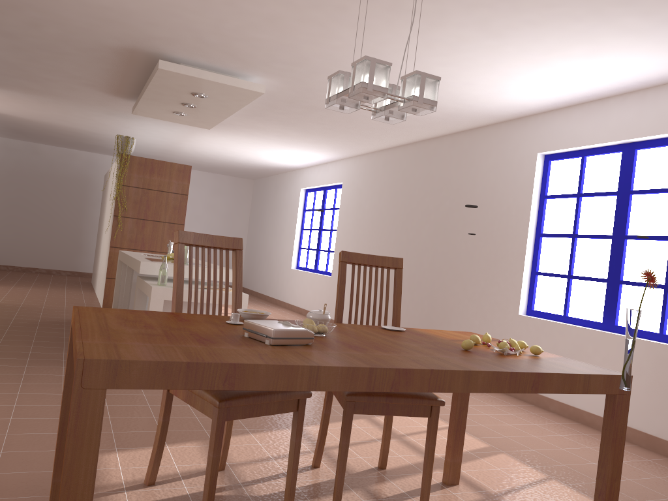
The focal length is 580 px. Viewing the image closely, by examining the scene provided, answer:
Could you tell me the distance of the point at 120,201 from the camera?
7404mm

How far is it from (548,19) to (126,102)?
16.4 ft

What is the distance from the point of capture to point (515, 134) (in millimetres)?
5380

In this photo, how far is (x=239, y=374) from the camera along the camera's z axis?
1437 mm

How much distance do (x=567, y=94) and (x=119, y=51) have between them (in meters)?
3.64

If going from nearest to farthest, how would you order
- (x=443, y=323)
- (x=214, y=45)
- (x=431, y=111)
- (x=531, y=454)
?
(x=431, y=111), (x=531, y=454), (x=214, y=45), (x=443, y=323)

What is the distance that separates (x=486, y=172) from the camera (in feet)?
18.7

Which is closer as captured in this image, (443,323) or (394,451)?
(394,451)

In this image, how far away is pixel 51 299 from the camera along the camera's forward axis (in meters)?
7.75

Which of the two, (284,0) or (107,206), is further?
(107,206)

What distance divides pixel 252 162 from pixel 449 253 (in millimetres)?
5151

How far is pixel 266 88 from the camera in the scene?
17.6 ft

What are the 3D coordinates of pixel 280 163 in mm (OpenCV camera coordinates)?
(-928, -1501, 9970)

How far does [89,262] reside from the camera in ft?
38.2

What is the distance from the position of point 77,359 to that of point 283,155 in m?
8.01

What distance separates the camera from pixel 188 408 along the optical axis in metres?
3.53

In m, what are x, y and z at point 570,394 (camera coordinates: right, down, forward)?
(1.83, 1.12, 4.48)

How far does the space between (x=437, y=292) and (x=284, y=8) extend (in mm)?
3584

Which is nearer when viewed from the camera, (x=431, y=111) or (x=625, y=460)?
(x=431, y=111)

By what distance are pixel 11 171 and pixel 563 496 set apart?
11.3m

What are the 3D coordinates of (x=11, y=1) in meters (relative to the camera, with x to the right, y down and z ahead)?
(-2.21, -1.71, 3.97)

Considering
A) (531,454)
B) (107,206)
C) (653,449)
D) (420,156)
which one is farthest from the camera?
(107,206)

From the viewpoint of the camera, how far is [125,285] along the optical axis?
19.6 feet
